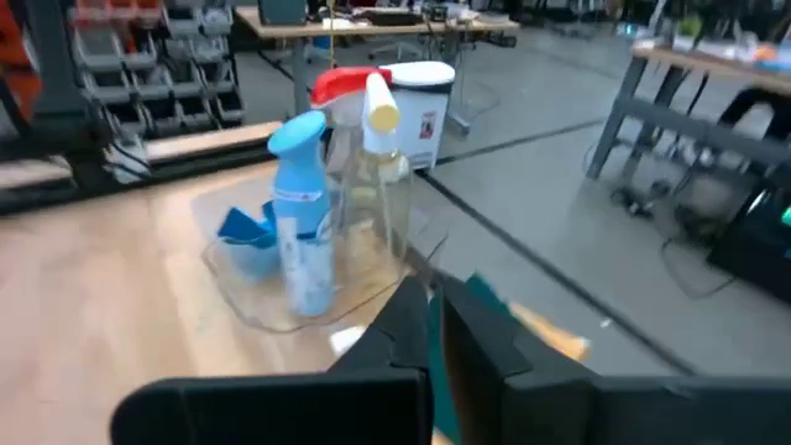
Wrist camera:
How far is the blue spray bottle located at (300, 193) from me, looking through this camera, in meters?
0.39 m
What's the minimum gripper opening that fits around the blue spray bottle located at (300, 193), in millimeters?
53 mm
